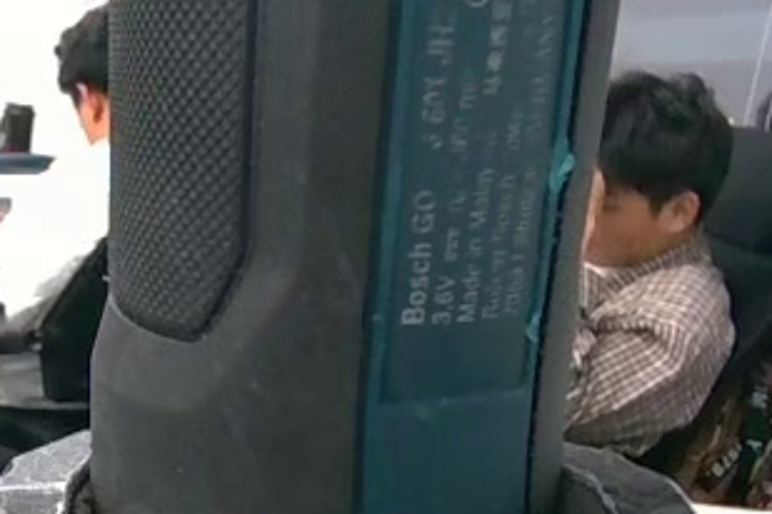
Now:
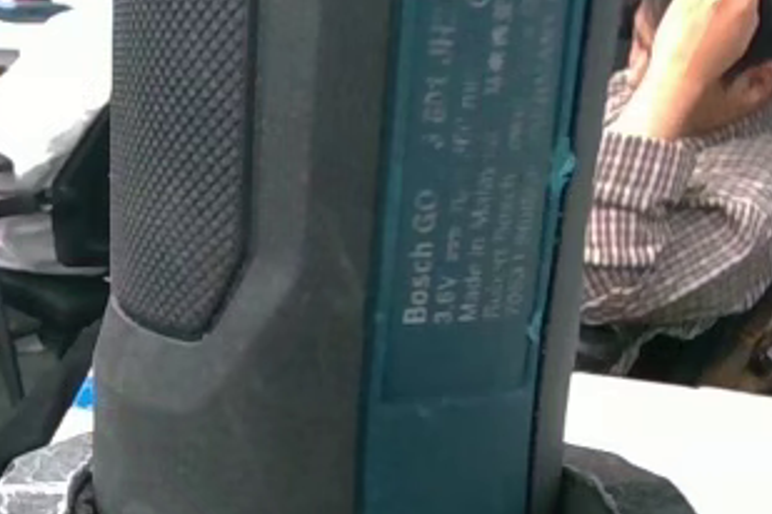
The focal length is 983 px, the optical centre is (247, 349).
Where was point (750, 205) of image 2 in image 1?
[676, 327]
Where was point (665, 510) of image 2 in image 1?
on the gripper
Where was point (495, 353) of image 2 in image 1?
on the gripper
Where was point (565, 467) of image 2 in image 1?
on the gripper
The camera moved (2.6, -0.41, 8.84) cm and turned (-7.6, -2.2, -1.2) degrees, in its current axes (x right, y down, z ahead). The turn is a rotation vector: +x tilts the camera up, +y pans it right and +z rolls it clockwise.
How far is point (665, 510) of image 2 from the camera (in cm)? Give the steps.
In image 1: it moves with the camera, so can't triangulate
Depth ≈ 7.2 cm
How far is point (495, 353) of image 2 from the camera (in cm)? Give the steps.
In image 1: it moves with the camera, so can't triangulate
Depth ≈ 6.5 cm
